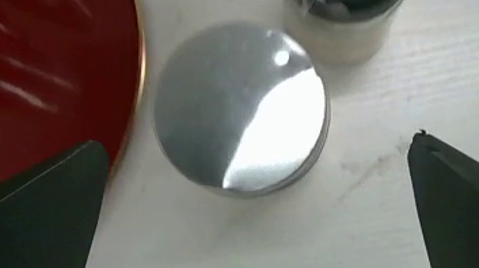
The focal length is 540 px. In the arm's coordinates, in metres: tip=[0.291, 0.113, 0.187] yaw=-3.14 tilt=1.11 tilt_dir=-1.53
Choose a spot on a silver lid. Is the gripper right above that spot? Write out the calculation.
Silver lid: pixel (242, 98)
Going straight down, the gripper lands at: (264, 158)
Offset right in the image: about -0.007 m
Offset up in the image: about 0.020 m
Image right, in the arm's axes = (cos(yaw), sin(yaw)) = (cos(-3.14), sin(-3.14)) = (-1.000, -0.002)
Image up, in the arm's axes = (-sin(yaw), cos(yaw)) = (0.002, -1.000)
Move = offset right * image right + offset up * image up = -0.007 * (-1.000, -0.002) + 0.020 * (0.002, -1.000) = (0.007, -0.020) m
Goal = tip + move = (0.291, 0.113) + (0.007, -0.020) = (0.298, 0.093) m
Length of the move = sqrt(0.007^2 + (-0.020)^2) = 0.021 m
Lined up (within 0.02 m)? 0.021 >= 0.02, so no
